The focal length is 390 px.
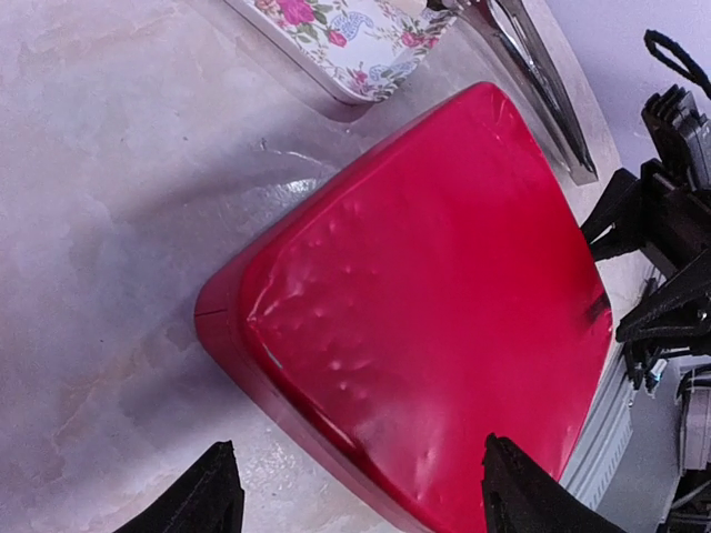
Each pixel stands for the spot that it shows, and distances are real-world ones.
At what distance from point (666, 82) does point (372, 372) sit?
661 mm

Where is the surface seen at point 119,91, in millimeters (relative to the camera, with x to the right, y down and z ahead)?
(-104, -77, 138)

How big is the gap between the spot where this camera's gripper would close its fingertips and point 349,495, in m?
0.097

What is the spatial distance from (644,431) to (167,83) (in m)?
0.644

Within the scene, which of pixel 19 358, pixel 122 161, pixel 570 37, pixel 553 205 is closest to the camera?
pixel 19 358

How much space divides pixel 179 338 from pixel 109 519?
83mm

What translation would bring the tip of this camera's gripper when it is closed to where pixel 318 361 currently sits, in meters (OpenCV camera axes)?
(-0.012, -0.025, 0.009)

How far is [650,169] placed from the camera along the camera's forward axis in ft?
0.678

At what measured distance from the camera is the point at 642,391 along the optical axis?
0.414m

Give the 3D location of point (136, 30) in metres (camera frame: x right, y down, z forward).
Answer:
(-0.106, -0.113, 0.143)

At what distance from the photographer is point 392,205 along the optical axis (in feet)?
0.421

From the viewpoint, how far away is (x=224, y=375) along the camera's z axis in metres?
0.149

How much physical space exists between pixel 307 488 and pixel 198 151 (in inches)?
6.21

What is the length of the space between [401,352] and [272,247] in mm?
51

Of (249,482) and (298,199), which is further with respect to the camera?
(298,199)

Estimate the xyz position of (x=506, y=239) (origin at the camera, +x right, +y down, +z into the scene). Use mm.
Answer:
(65, -12, 162)

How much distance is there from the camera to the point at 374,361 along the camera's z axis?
0.114m

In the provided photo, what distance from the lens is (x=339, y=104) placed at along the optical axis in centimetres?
20.2

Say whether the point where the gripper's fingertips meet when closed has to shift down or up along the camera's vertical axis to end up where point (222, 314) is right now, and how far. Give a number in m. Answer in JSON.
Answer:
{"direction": "up", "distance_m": 0.037}

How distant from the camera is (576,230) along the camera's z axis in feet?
0.685

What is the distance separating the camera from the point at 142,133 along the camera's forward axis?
143 mm

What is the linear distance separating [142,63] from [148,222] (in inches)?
3.04

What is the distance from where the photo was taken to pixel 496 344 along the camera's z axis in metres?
0.147

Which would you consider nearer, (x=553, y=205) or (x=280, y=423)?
(x=280, y=423)

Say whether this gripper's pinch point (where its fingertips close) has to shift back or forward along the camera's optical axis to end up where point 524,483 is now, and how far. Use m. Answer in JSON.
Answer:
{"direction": "back", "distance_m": 0.026}

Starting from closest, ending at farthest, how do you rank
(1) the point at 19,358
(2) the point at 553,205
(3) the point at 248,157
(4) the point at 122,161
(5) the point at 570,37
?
1. (1) the point at 19,358
2. (4) the point at 122,161
3. (3) the point at 248,157
4. (2) the point at 553,205
5. (5) the point at 570,37

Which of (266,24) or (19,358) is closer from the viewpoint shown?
(19,358)
